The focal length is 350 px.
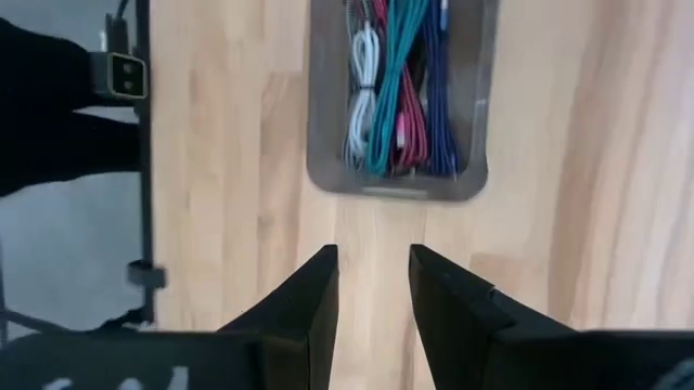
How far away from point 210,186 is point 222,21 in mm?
182

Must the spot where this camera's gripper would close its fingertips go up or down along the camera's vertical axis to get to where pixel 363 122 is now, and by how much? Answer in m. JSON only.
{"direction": "up", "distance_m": 0.087}

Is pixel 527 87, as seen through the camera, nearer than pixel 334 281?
No

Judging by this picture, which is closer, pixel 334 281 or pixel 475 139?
pixel 334 281

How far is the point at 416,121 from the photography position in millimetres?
301

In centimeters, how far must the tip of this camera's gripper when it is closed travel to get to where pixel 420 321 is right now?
2.3

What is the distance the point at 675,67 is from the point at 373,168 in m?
0.246

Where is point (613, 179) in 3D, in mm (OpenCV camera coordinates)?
(226, -16, 293)

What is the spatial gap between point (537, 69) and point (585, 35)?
4.2cm

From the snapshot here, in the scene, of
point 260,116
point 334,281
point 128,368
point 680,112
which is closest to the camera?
point 128,368

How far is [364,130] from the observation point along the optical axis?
32.3 centimetres

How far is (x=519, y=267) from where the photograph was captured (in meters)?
0.325

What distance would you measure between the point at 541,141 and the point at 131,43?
1.426 ft

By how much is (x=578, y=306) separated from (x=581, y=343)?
34.0 cm

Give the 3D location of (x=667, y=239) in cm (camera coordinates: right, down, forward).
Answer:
(26.7, 3.4, 28.9)

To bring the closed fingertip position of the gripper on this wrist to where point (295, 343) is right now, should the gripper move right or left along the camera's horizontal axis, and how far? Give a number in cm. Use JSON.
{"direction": "left", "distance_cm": 1.7}

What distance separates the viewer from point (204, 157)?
0.406 meters

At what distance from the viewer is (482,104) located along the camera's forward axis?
0.315 metres

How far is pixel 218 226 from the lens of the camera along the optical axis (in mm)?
414

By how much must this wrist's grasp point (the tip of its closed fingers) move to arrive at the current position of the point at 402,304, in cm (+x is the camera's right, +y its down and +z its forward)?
(5.1, 9.1, 25.4)

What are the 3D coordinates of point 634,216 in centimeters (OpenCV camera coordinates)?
(24.4, 1.5, 29.3)

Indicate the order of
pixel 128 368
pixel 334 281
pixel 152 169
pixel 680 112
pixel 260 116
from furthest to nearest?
pixel 152 169, pixel 260 116, pixel 680 112, pixel 334 281, pixel 128 368

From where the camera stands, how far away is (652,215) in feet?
0.948

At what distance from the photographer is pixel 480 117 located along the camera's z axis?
31.6 cm

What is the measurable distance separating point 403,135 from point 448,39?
3.87 inches

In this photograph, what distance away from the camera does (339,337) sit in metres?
0.390

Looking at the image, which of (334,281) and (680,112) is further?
(680,112)
